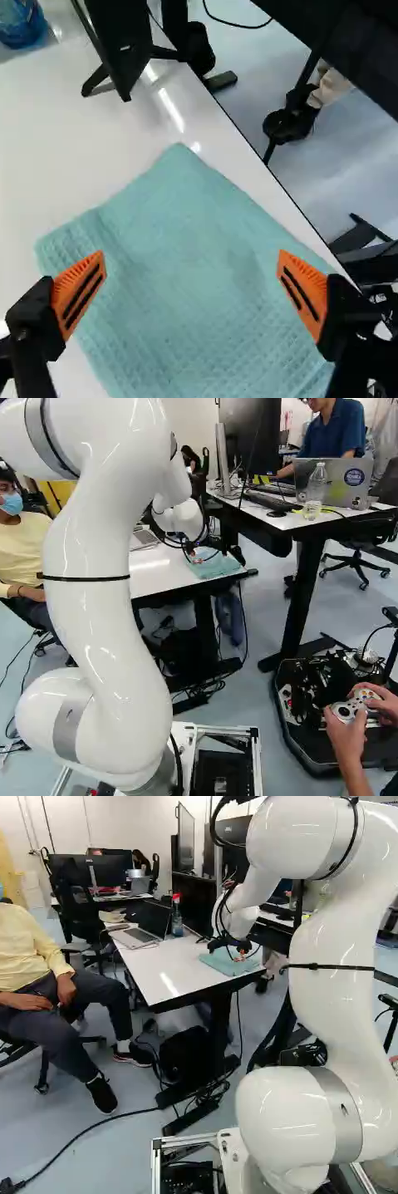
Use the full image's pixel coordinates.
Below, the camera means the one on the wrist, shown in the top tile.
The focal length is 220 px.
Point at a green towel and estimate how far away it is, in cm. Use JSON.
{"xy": [190, 282], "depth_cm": 20.3}
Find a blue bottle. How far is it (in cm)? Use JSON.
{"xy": [18, 19], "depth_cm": 30.6}
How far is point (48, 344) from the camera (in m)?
0.111
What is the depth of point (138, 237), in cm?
22.1
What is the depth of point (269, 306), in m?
0.194
